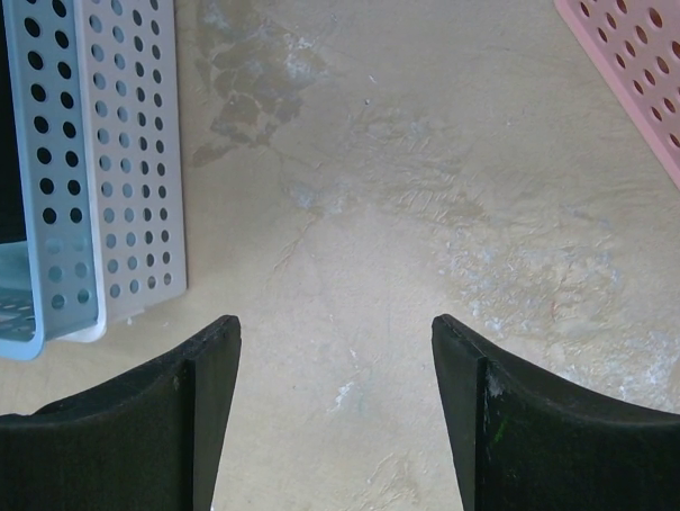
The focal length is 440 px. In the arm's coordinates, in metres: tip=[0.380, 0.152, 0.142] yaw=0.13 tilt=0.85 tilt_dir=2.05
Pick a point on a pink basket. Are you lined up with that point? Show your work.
Pink basket: pixel (637, 39)
Going straight down, the gripper lands at: (414, 281)
Error right in the image ≈ 0.103 m
Error up in the image ≈ 0.113 m
Image right, in the arm's axes = (cos(yaw), sin(yaw)) = (cos(0.13), sin(0.13)) = (0.992, 0.130)
Image up, in the arm's axes = (-sin(yaw), cos(yaw)) = (-0.130, 0.992)
Move = error right × image right + error up × image up = 0.103 × (0.992, 0.130) + 0.113 × (-0.130, 0.992) = (0.087, 0.125) m
Target = tip + move = (0.380, 0.152) + (0.087, 0.125) = (0.467, 0.277) m
Length of the move = √(0.087² + 0.125²) = 0.152 m
Lined up (within 0.02 m)? 0.152 ≥ 0.02, so no
